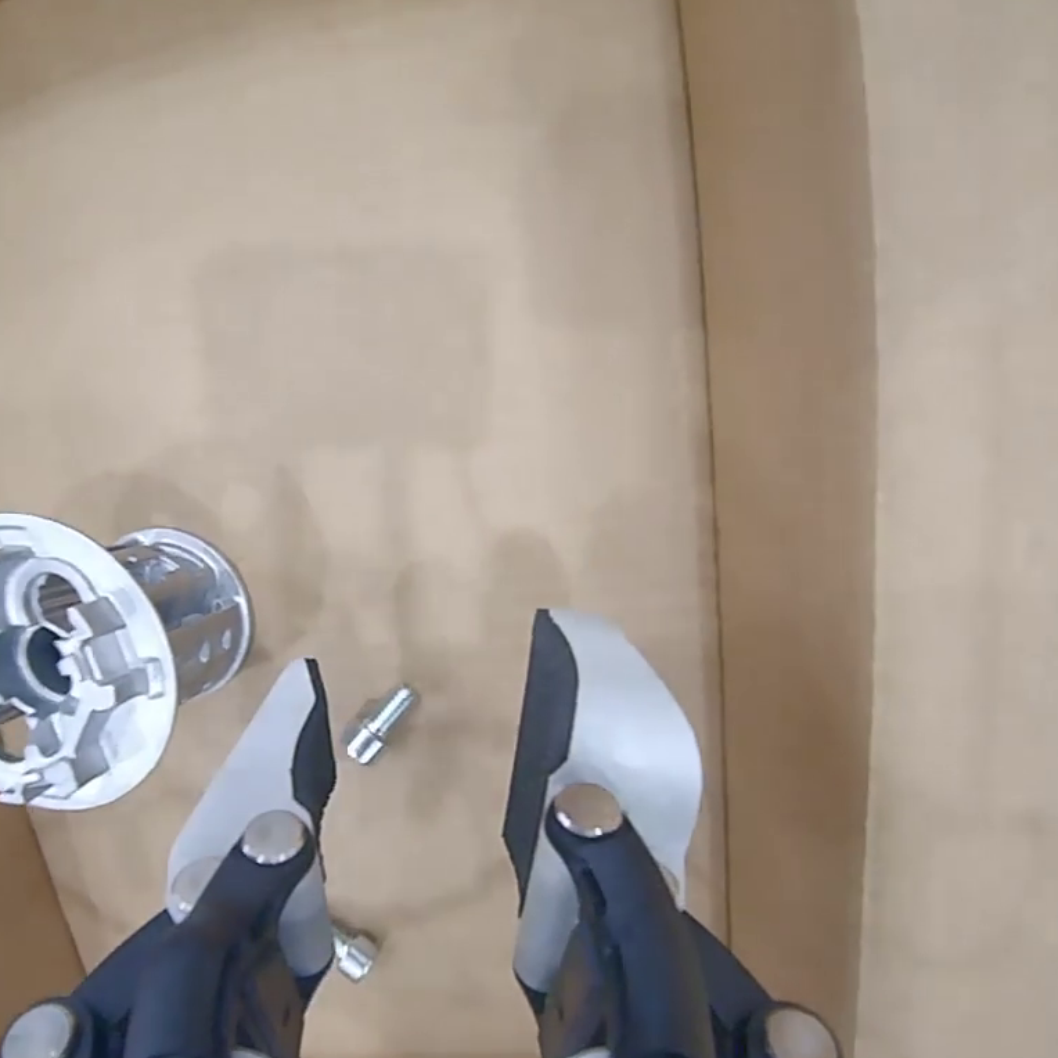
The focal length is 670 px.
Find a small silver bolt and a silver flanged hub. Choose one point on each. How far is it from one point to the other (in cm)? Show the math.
Small silver bolt: at (380, 713), depth: about 17.1 cm
Silver flanged hub: at (47, 664), depth: about 12.8 cm
Offset across the image: about 6.1 cm
Depth offset = 17.1 - 12.8 = 4.3 cm
Distance = sqrt(offset across the image^2 + depth offset^2) = sqrt(6.1^2 + 4.3^2) = 7.5 cm
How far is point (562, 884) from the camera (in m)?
0.08
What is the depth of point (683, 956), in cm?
7.1
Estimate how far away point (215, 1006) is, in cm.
6.6
